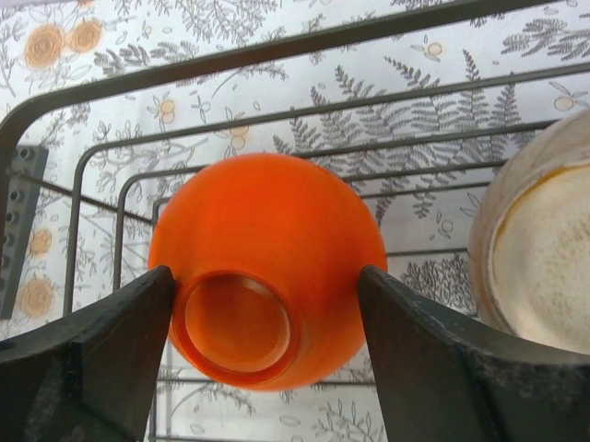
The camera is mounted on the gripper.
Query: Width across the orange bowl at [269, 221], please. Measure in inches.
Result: Roughly 3.3 inches
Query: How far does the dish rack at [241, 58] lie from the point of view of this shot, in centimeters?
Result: Roughly 14.1 centimeters
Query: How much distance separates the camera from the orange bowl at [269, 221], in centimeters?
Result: Roughly 14.9 centimeters
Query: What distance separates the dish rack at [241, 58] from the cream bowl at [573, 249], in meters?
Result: Roughly 0.118 meters
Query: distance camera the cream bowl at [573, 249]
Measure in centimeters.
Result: Roughly 10.5 centimeters
